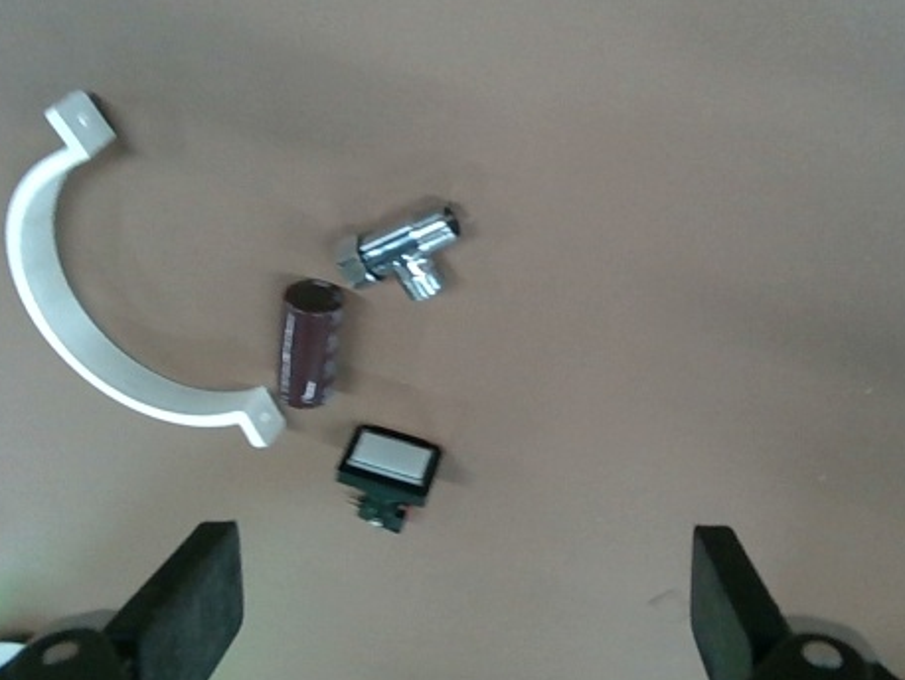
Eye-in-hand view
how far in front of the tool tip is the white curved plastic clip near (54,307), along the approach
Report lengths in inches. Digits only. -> 9.6
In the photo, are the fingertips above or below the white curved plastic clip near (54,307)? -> below
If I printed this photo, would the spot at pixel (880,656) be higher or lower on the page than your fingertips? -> lower
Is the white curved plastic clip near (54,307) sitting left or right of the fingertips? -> left
